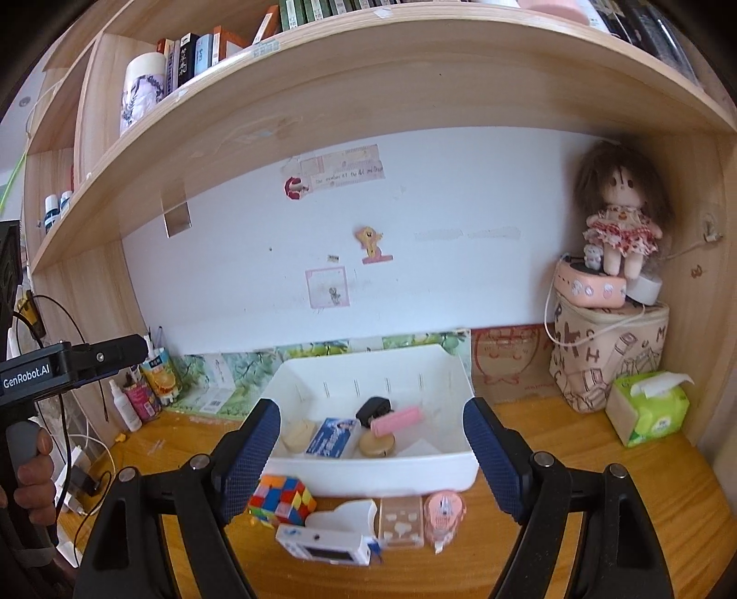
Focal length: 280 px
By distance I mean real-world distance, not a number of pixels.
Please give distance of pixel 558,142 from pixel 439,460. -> 500 mm.
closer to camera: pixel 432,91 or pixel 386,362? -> Pixel 432,91.
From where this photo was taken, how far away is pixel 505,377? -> 481 mm.
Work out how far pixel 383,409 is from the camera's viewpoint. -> 442 mm.
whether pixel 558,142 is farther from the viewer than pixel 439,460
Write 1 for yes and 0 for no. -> 1
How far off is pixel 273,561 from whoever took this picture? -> 228 mm.
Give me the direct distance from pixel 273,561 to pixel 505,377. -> 473 mm.
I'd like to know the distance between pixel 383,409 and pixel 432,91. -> 484 mm.
